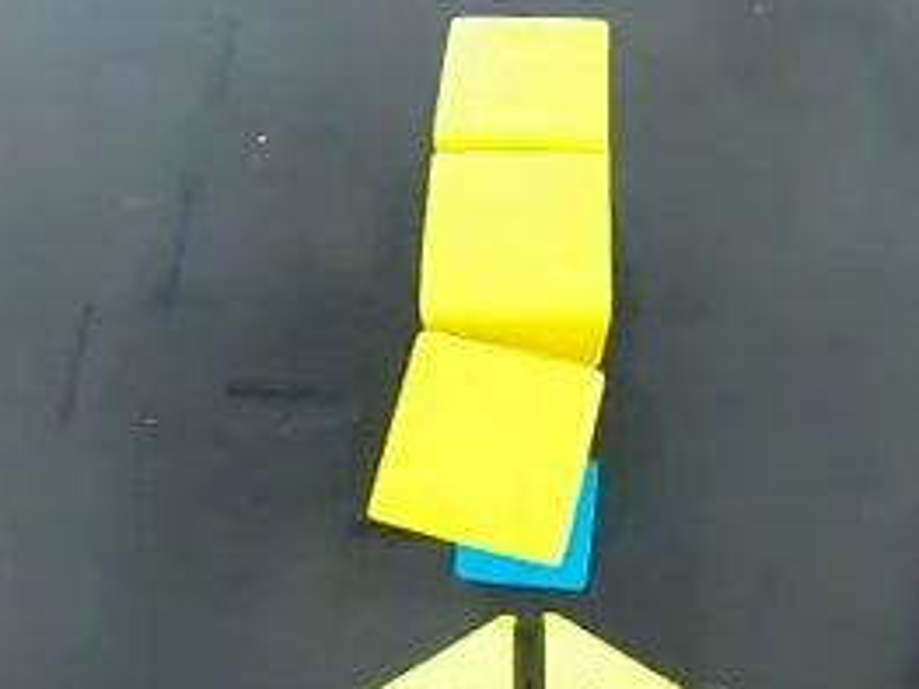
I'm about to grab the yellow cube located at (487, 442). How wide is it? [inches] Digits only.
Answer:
1.2
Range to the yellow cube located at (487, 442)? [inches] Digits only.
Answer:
4.3
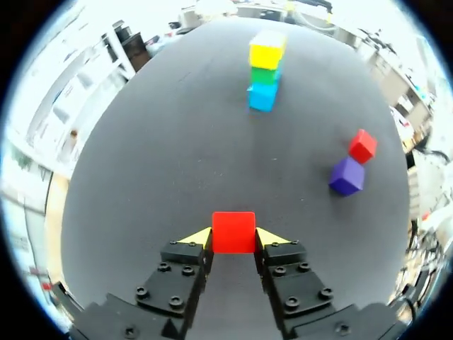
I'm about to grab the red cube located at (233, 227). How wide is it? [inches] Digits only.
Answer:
1.2
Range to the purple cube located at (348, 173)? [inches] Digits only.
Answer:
4.8
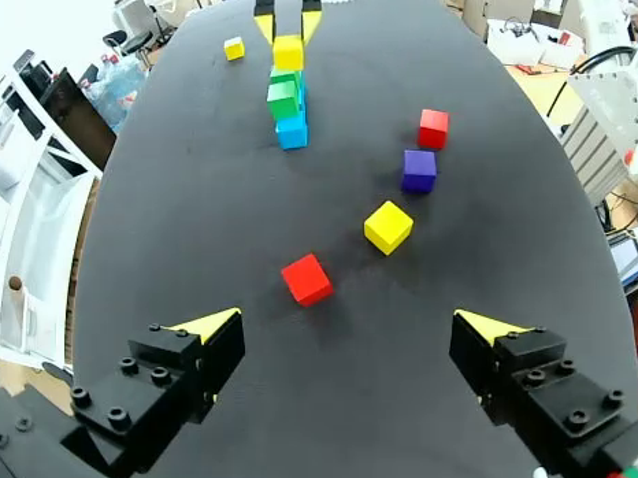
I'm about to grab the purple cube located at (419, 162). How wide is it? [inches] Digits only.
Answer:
1.2
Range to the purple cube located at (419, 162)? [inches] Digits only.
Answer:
10.6
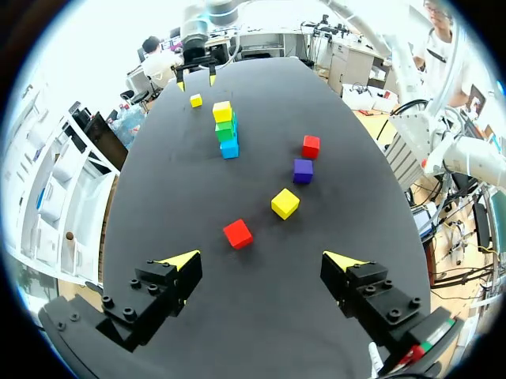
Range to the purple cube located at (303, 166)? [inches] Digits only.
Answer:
10.6
